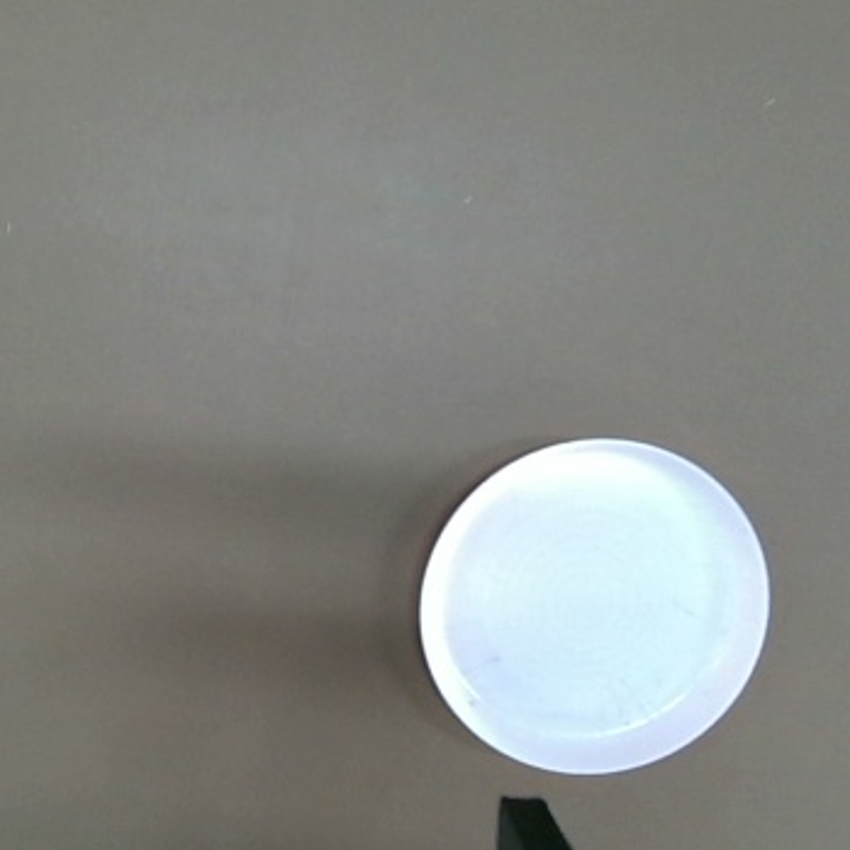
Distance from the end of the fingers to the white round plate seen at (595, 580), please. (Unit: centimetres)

approx. 38.7 centimetres

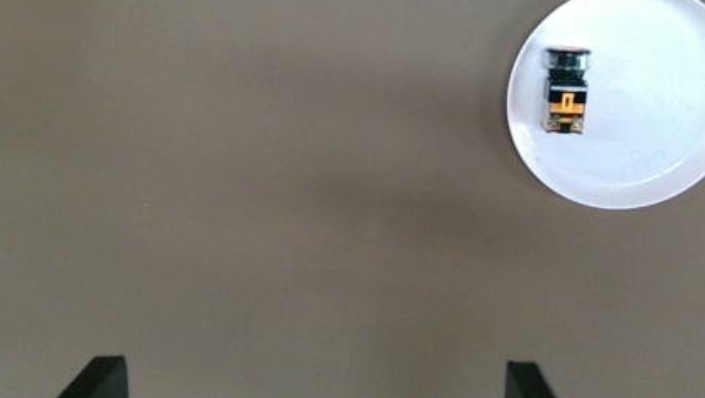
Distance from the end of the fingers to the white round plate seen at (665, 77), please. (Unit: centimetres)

approx. 44.7 centimetres

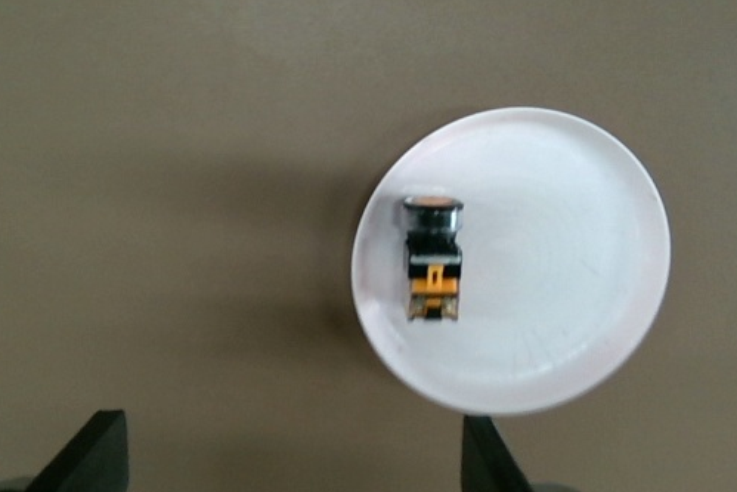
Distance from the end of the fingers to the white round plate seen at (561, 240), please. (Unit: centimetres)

approx. 23.3 centimetres

